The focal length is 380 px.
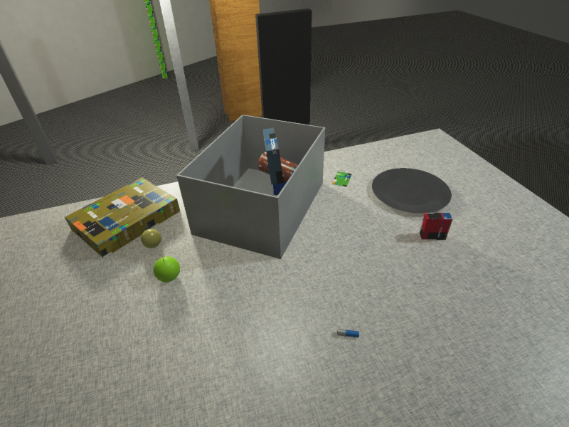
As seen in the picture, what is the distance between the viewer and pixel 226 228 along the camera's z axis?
3.542ft

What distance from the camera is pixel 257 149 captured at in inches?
53.92

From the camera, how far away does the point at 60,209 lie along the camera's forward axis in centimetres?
127.9

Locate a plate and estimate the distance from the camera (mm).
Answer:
(411,190), 1303 mm

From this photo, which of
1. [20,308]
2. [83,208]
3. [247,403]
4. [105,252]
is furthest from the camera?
[83,208]

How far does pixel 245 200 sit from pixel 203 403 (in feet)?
1.570

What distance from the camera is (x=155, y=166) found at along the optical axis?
2.613 metres

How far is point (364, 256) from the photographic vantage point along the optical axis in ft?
3.519

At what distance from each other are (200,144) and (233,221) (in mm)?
1940

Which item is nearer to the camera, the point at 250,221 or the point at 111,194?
the point at 250,221

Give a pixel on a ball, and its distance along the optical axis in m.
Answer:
(151,238), 1.086 m

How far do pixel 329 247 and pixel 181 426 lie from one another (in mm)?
592

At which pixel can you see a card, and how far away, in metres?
[341,178], 1.373 metres

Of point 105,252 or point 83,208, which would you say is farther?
point 83,208

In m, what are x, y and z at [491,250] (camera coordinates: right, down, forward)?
(0.592, 0.107, 1.077)

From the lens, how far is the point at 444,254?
1.071 m

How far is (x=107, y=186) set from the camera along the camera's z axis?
8.030 feet

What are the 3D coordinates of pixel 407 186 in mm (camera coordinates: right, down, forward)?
(432, -96, 1323)

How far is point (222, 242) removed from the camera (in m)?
1.127

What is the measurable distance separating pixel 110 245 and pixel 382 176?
927 mm

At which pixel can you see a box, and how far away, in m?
[435,225], 1.083 m
